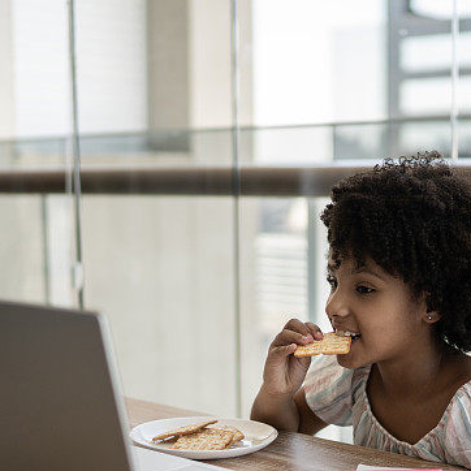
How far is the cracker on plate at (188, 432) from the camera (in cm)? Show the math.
Opposite edges: (151, 441), (217, 422)
True size ≈ 10.5 cm
Apparent size = sqrt((217 - 151)^2 + (441 - 422)^2) = 69 px
Focal length ≈ 930 px
Distance = focal length * true size / apparent size = 930 * 10.5 / 69 = 141.5 cm
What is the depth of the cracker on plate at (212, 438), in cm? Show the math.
Opposite edges: (171, 441), (244, 436)
True size ≈ 11.0 cm
Apparent size = sqrt((244 - 171)^2 + (441 - 436)^2) = 73 px
Distance = focal length * true size / apparent size = 930 * 11.0 / 73 = 140.1 cm
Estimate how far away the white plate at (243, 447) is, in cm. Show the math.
Opposite edges: (130, 437), (277, 437)
True size ≈ 22.9 cm
Apparent size = 277 - 130 = 147 px
Distance = focal length * true size / apparent size = 930 * 22.9 / 147 = 144.9 cm
